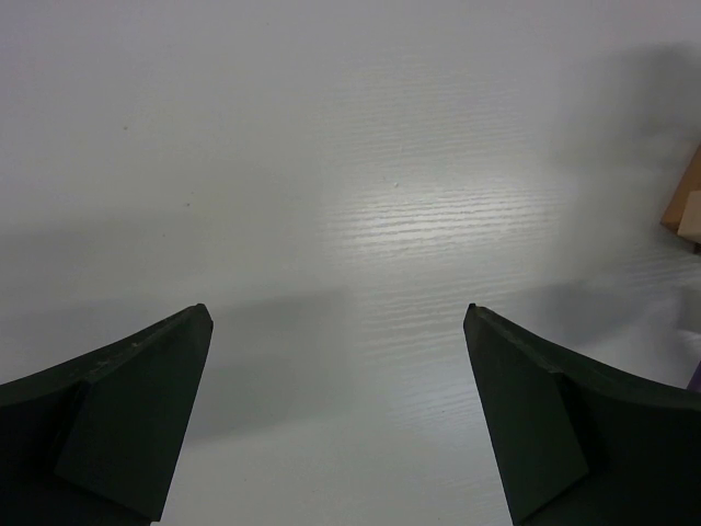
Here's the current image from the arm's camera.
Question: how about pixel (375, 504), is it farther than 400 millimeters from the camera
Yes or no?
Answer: no

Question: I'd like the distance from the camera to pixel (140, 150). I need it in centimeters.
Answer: 22.5 centimeters

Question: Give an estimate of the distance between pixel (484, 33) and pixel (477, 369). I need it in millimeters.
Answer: 215 millimeters

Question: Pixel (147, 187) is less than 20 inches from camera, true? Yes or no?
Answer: yes

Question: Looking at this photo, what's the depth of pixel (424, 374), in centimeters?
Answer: 26.1 centimeters

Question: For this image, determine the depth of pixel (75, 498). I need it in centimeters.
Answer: 7.9 centimeters

